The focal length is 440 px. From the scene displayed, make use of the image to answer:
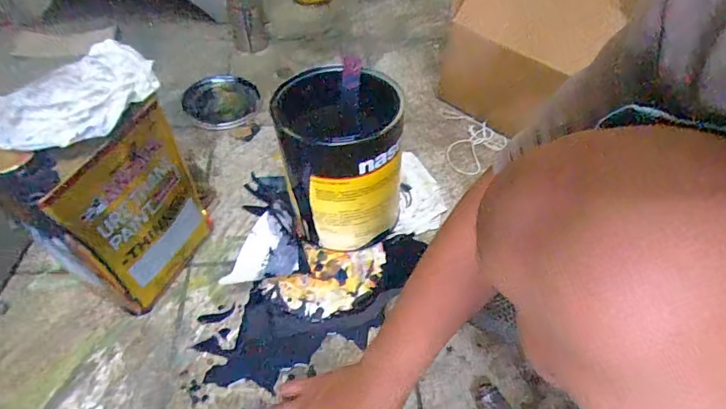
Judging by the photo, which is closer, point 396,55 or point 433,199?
point 433,199

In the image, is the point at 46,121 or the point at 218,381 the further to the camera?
the point at 218,381

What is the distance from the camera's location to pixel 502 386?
53.2 cm

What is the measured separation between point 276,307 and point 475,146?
46.4 centimetres

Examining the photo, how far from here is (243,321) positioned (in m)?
0.58

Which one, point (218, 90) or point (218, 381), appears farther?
point (218, 90)

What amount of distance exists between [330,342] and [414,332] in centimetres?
11.2

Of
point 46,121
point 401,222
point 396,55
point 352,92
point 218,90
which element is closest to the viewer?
point 46,121

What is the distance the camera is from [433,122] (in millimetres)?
854

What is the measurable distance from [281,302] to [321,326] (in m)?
0.06

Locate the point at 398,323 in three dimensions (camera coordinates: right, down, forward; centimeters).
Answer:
(4.7, 15.8, 58.1)

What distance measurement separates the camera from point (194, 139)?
777 millimetres

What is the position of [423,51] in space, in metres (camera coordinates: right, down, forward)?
(0.139, -0.354, 1.013)

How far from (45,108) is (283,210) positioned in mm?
290

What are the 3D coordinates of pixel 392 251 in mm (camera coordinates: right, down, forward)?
(43, 71, 652)

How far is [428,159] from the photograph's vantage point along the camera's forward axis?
0.79 metres

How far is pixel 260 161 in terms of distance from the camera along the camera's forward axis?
2.532 ft

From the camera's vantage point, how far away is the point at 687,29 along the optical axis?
0.735 feet

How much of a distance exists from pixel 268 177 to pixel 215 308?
0.24 meters

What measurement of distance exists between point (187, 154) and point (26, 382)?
1.270 feet

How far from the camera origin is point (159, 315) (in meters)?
0.59

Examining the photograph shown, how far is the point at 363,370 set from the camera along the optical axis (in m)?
0.56

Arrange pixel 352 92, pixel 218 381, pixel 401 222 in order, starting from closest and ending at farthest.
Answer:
pixel 218 381 → pixel 352 92 → pixel 401 222
